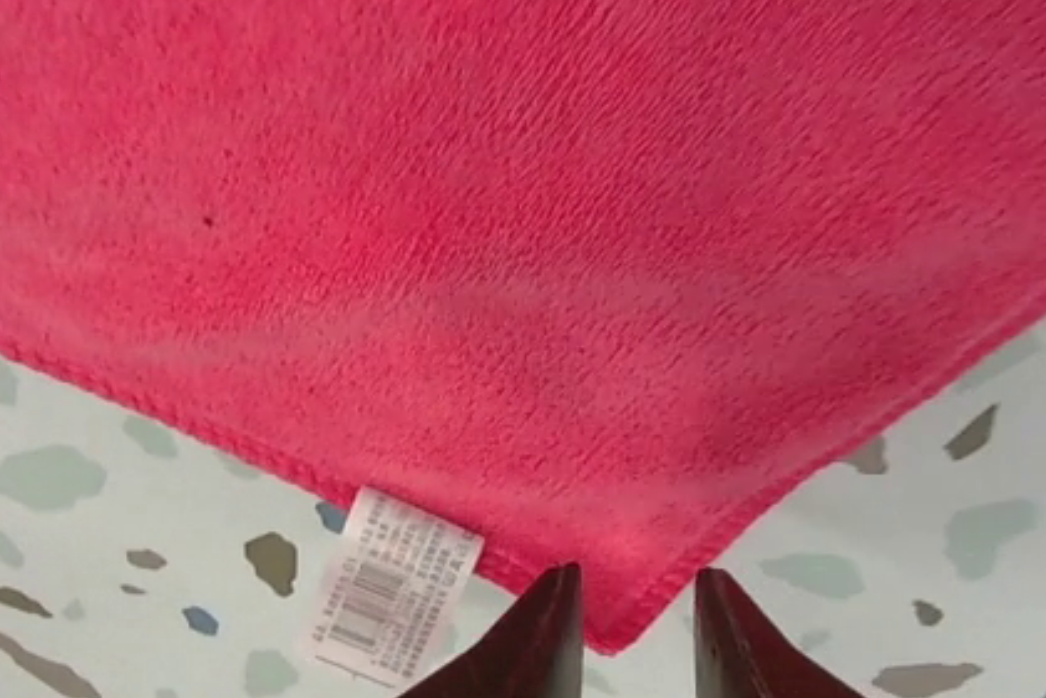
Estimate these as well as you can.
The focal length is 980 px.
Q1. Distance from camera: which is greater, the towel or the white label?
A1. the white label

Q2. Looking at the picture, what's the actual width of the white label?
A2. 1.0 inches

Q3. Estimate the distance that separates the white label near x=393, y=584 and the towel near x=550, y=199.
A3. 3.3 inches

